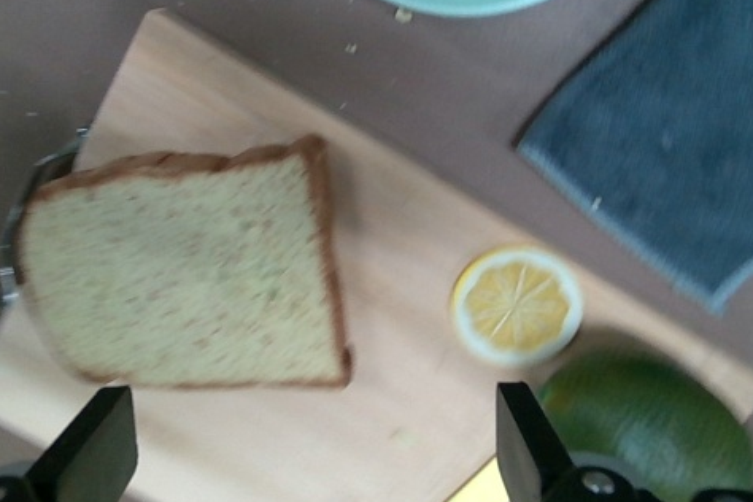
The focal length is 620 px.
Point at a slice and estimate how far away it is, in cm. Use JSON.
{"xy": [180, 269], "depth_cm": 27.2}
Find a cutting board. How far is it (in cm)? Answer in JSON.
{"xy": [256, 467], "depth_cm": 32.3}
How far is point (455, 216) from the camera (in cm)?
27.2
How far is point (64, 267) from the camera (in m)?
0.274
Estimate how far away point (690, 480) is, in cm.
22.8
